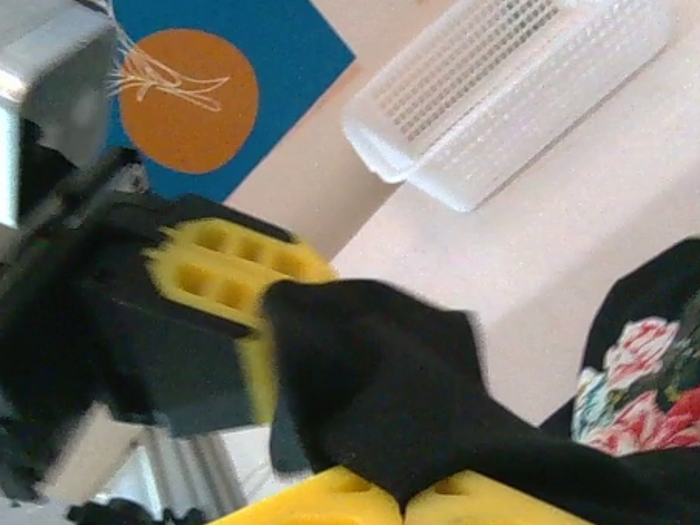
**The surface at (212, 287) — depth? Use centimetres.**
It's 17.1 centimetres away.

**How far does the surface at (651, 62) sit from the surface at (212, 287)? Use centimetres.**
Straight line: 57.8 centimetres.

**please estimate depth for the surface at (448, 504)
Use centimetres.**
7.3 centimetres or so.

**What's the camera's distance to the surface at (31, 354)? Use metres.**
It's roughly 0.155 metres from the lens.

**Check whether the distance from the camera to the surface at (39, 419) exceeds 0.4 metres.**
Nope

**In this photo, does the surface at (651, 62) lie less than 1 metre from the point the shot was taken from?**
Yep

